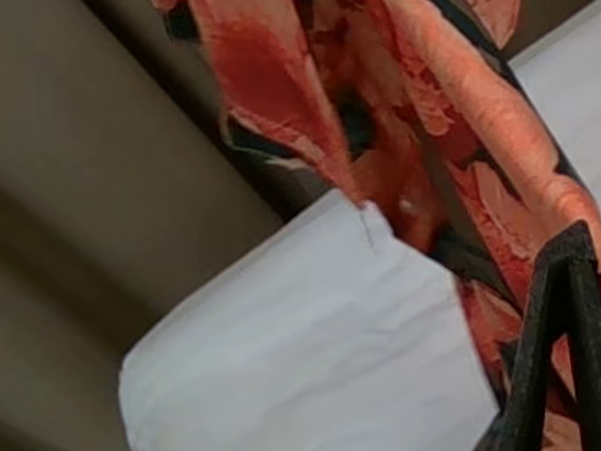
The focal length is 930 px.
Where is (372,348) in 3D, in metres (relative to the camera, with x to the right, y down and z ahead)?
(0.069, 0.116, 0.880)

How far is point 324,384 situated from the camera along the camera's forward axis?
2.904 feet

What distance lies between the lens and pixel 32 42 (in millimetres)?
1281

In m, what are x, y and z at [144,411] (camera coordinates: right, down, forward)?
(-0.151, 0.190, 0.990)

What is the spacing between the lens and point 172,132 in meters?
1.445

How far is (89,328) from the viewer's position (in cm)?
151.3

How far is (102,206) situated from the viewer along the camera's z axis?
4.733ft

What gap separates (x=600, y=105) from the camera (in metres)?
0.904

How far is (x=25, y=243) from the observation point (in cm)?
147.6

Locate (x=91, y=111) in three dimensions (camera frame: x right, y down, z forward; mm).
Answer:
(-267, -150, 1361)

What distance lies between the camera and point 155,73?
4.636ft

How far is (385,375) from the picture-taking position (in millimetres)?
856
